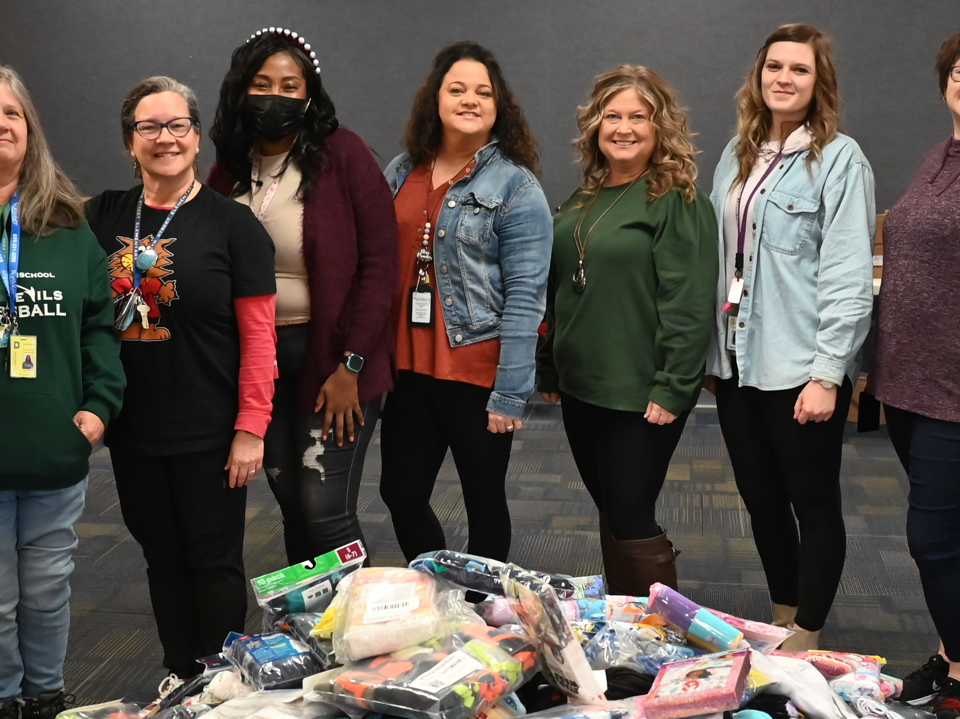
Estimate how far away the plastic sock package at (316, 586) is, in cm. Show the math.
Opposite edges: (256, 598), (366, 557)
Physical span ≈ 20.6 cm
Apparent span = sqrt((366 - 256)^2 + (598 - 557)^2) = 117 px
Focal length ≈ 1180 px
Depth = focal length * physical span / apparent span = 1180 * 20.6 / 117 = 207.8 cm
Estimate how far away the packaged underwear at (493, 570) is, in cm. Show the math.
Opposite edges: (410, 563), (604, 594)
Physical span ≈ 34.8 cm
Apparent span = sqrt((604 - 410)^2 + (594 - 563)^2) = 196 px
Depth = focal length * physical span / apparent span = 1180 * 34.8 / 196 = 209.5 cm
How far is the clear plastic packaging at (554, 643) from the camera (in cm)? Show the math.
Opposite edges: (513, 566), (591, 704)
Physical span ≈ 23.7 cm
Apparent span = sqrt((591 - 513)^2 + (704 - 566)^2) = 159 px
Depth = focal length * physical span / apparent span = 1180 * 23.7 / 159 = 175.9 cm
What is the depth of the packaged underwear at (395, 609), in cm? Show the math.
Opposite edges: (335, 619), (442, 619)
Physical span ≈ 16.9 cm
Apparent span = 442 - 335 = 107 px
Depth = focal length * physical span / apparent span = 1180 * 16.9 / 107 = 186.4 cm
